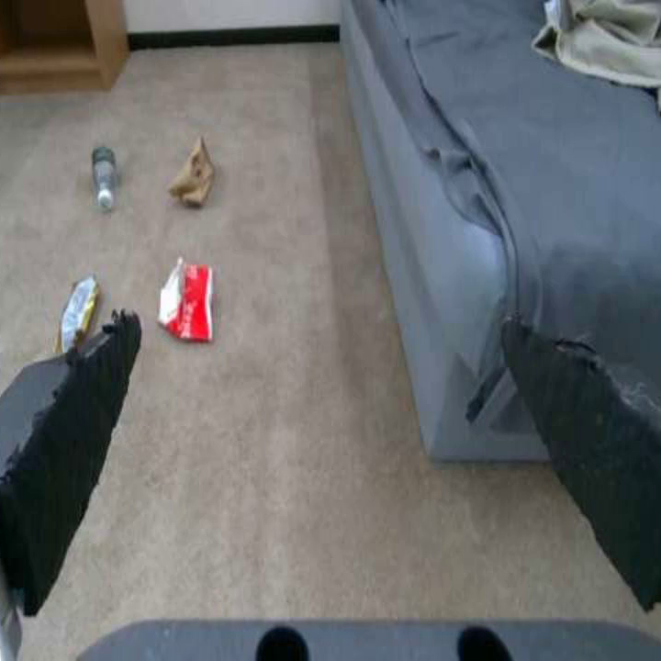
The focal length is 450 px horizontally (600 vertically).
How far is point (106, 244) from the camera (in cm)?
100.1
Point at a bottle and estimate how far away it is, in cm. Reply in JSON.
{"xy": [102, 157], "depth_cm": 111.6}
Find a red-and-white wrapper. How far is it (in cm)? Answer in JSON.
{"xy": [184, 299], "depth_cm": 85.7}
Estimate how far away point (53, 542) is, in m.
0.074
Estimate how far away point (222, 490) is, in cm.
64.5
